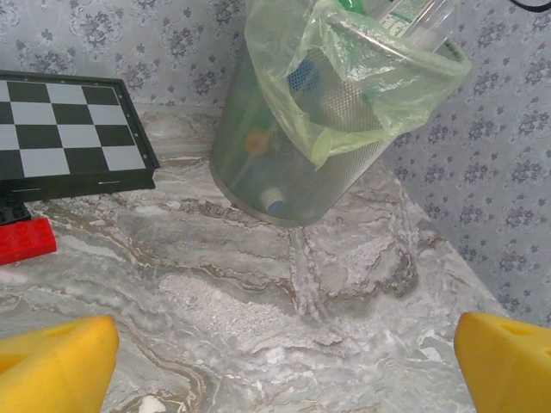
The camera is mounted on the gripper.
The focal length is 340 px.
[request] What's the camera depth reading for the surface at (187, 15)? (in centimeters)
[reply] 49.3 cm or so.
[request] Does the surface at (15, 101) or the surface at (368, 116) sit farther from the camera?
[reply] The more distant is the surface at (15, 101).
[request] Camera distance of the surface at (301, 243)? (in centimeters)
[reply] That's 49.3 cm.
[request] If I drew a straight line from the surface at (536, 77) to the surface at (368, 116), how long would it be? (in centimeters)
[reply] About 46.3 cm, straight-line.
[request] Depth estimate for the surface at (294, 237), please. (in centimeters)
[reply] It's 49.3 cm away.
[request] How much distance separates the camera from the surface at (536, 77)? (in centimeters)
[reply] Approximately 57.9 cm.
